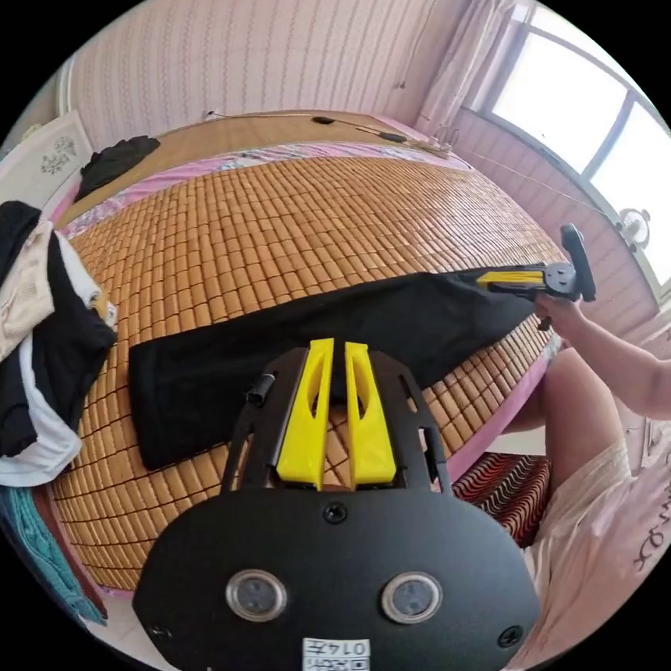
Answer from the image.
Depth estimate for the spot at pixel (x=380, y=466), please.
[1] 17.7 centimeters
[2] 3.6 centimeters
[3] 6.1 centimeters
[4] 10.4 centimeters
[3] 6.1 centimeters
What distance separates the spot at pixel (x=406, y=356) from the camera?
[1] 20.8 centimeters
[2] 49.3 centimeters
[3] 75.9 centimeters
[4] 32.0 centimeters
[4] 32.0 centimeters
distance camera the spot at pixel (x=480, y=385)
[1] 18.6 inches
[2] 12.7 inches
[2] 12.7 inches
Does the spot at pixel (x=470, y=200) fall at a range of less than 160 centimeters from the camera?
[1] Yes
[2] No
[1] Yes
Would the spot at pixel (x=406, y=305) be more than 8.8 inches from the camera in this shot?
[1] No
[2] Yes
[2] Yes
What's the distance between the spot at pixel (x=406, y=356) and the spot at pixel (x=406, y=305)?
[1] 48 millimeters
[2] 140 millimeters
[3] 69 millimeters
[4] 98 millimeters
[4] 98 millimeters
